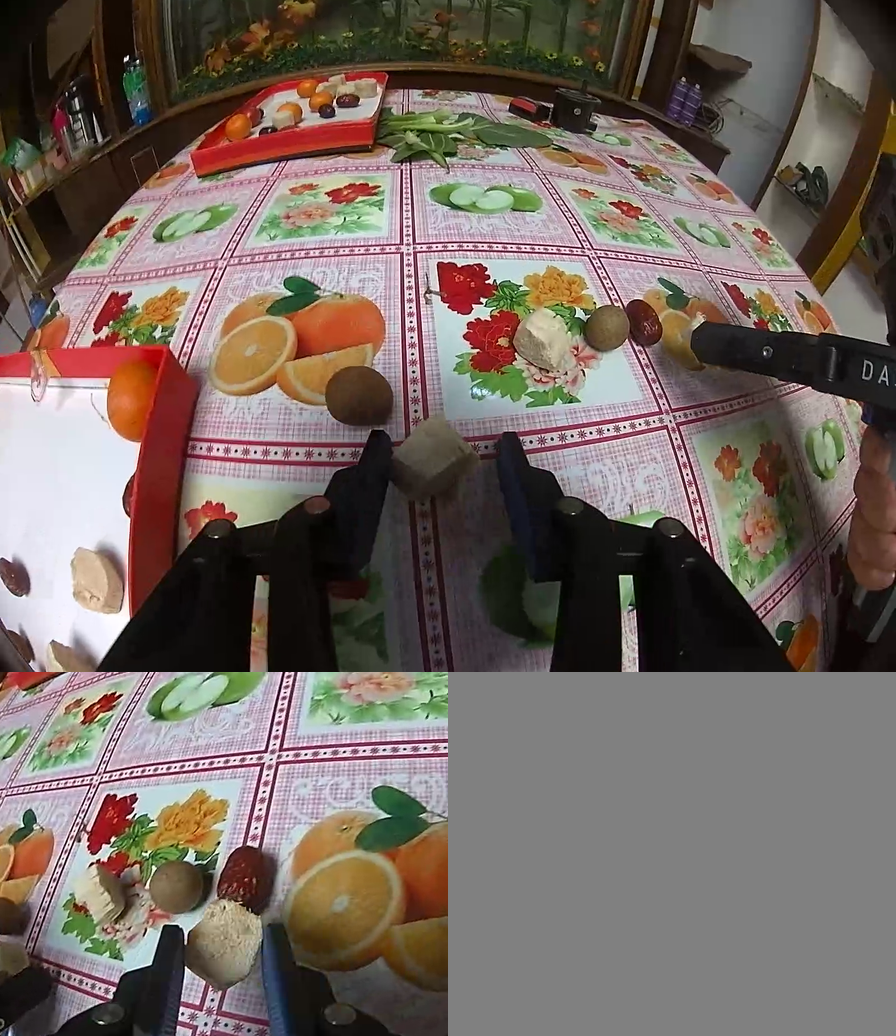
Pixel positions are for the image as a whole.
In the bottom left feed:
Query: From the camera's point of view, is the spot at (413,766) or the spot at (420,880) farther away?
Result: It would be the spot at (413,766).
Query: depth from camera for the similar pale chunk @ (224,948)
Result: About 120 millimeters from the camera.
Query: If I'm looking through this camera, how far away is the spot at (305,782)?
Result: Estimated at 179 millimeters.
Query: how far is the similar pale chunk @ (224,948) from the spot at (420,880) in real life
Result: Best guess: 75 millimeters.
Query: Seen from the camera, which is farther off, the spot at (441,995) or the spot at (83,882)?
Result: Looks like the spot at (83,882).
